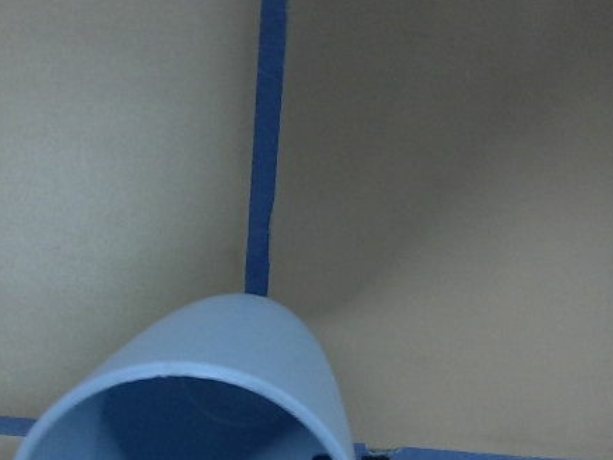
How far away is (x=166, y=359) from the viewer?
0.15 meters

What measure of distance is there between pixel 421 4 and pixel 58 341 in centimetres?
20.0

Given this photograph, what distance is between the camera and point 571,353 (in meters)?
0.28

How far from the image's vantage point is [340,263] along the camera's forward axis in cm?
26.6

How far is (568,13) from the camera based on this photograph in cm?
23.2

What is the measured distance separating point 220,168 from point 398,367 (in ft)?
0.37

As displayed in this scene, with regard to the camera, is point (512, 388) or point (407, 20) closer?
point (407, 20)

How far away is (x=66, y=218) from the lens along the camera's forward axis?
0.870 feet

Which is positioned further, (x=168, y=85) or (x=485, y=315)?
(x=485, y=315)

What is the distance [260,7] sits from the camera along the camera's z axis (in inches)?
9.27

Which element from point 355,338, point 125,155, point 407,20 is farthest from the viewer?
point 355,338

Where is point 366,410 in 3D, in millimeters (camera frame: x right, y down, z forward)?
(26, 79, 287)

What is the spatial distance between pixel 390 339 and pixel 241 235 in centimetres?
7.7

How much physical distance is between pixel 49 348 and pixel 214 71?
14.0 cm

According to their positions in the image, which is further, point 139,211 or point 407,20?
point 139,211

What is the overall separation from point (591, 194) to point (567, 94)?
40 mm

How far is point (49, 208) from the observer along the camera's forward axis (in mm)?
264

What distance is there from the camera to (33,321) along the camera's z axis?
0.28 meters

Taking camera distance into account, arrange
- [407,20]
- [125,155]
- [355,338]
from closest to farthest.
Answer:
[407,20], [125,155], [355,338]

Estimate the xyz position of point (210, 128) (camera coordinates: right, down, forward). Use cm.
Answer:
(-3.6, -3.8, 25.1)

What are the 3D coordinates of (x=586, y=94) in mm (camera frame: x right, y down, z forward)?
(102, -49, 241)

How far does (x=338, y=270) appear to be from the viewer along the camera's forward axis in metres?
0.27

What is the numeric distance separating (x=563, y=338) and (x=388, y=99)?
4.88 inches
